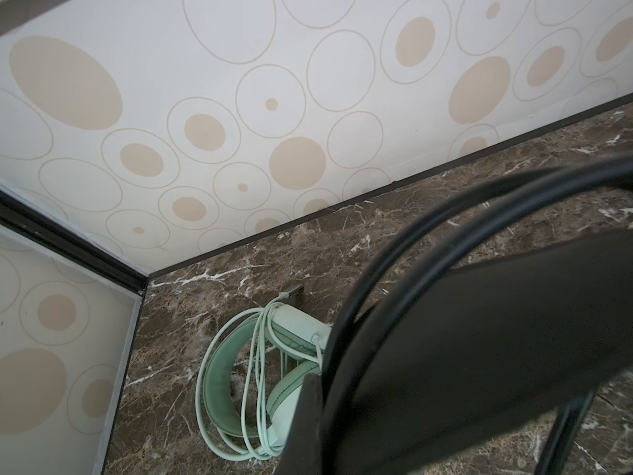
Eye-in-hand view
Input: Distance of the spot at (37, 87) from camera < 20 cm?
Output: No
Input: need distance the spot at (252, 155) to the mint-green headphones at (218, 378)
Reply in plain English.
Output: Close to 33.1 cm.
Input: How far is the spot at (128, 177) from the spot at (310, 193)? Reply in plain English.
Output: Roughly 31.1 cm in a straight line.
